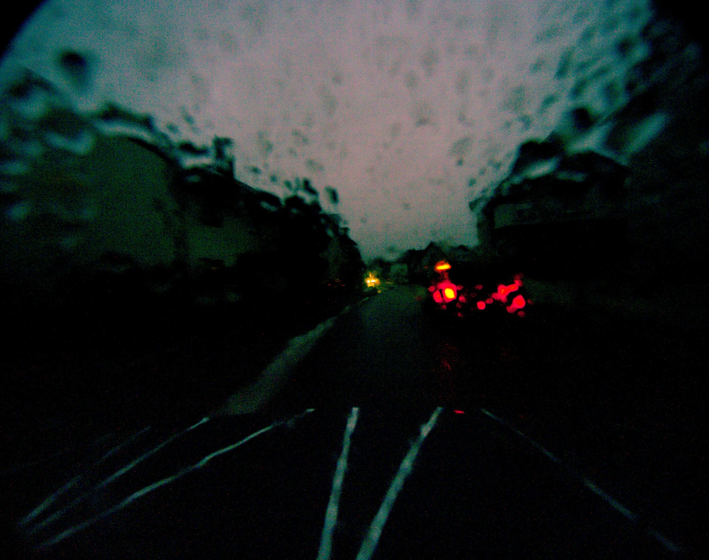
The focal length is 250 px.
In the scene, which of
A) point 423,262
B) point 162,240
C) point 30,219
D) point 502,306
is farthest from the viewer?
point 423,262

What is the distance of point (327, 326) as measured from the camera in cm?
885

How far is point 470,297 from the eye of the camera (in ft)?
21.3

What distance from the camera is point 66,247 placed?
9940mm

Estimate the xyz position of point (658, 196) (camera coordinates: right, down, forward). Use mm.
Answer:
(11173, -3181, 9189)

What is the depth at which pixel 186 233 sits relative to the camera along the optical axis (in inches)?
382

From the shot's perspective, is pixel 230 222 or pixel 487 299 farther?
pixel 230 222

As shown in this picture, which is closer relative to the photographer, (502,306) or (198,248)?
(502,306)

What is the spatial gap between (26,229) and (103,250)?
12.8 feet

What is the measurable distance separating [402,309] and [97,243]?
13552 millimetres

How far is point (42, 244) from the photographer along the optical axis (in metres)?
10.1

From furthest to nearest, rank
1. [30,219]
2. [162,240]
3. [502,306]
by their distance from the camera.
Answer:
1. [30,219]
2. [162,240]
3. [502,306]

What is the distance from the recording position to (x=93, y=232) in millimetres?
9683

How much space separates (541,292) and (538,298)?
0.34m

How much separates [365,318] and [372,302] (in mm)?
7218

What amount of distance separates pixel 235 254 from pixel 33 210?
759 centimetres

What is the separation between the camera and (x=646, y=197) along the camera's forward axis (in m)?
10.0

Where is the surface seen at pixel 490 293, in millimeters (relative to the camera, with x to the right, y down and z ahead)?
(3516, 277, 6503)

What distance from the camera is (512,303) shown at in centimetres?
640

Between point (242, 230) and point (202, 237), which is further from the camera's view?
point (242, 230)

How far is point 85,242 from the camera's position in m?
9.76

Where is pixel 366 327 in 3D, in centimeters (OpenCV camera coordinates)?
(40, 164, 909)

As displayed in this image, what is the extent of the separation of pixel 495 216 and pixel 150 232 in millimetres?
26803
